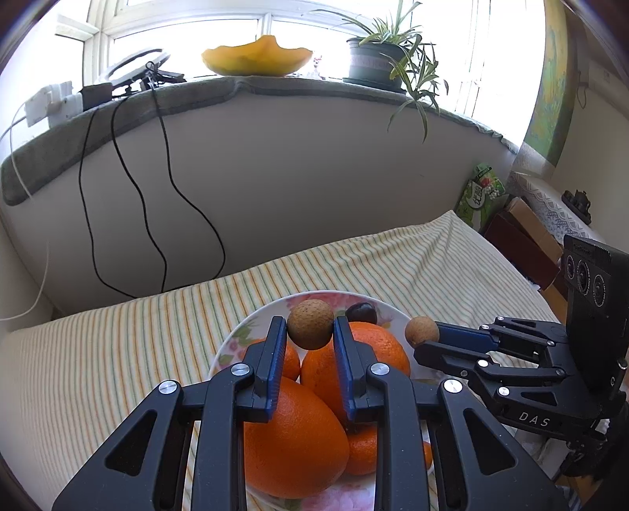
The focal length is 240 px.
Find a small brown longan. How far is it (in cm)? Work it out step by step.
Pixel: (311, 323)
Edges: (310, 298), (310, 350)
Size in the image = 350 − 298 = 52 px
True size ≈ 2.6 cm
Distance from the camera = focal length × true size / size in the image = 240 × 2.6 / 52 = 12.0 cm
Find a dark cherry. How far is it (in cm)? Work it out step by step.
Pixel: (361, 311)
Edges: (345, 313), (376, 313)
Size in the image = 376 − 345 = 31 px
True size ≈ 2.5 cm
Distance from the camera = focal length × true size / size in the image = 240 × 2.5 / 31 = 19.4 cm
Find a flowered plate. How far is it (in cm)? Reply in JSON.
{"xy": [252, 320], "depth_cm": 17.8}
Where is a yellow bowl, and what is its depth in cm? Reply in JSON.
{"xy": [256, 59], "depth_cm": 23.9}
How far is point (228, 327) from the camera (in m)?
0.20
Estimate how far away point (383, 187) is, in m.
0.51
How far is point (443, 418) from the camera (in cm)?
5.4
